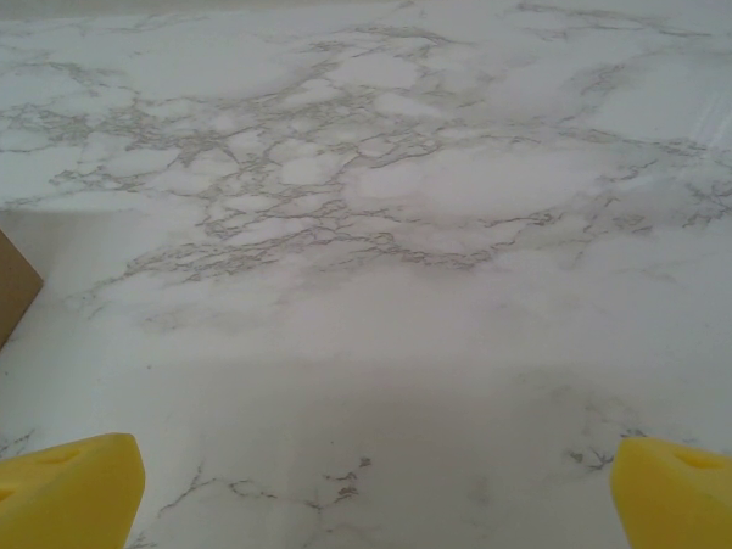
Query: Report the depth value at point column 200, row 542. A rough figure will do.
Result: The camera is 14 centimetres from point column 200, row 542.
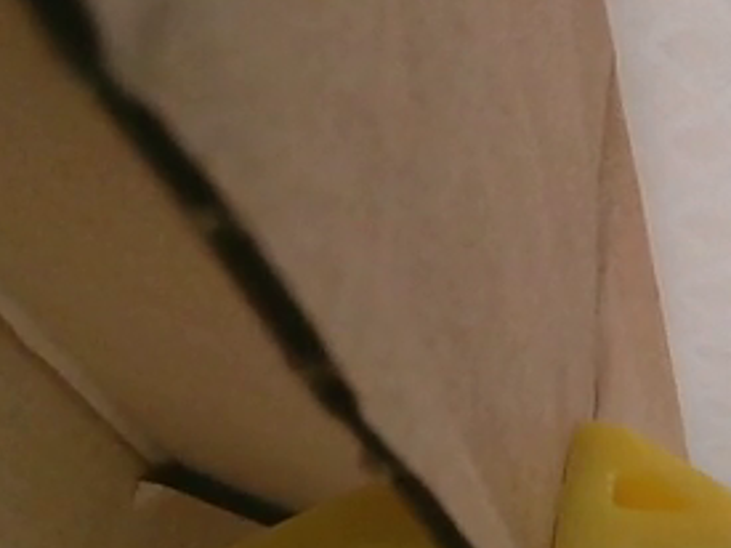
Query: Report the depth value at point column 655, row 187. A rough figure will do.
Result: The camera is 56 centimetres from point column 655, row 187.
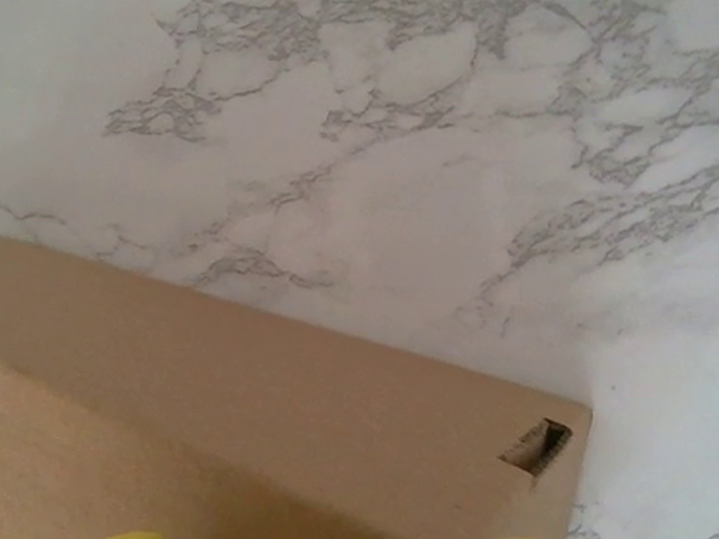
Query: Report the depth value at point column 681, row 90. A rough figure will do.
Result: The camera is 22 centimetres from point column 681, row 90.
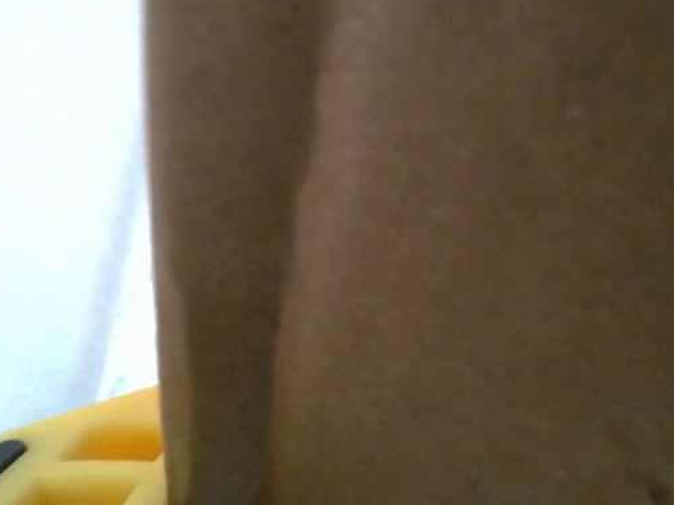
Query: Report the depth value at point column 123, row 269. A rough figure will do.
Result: The camera is 65 centimetres from point column 123, row 269.
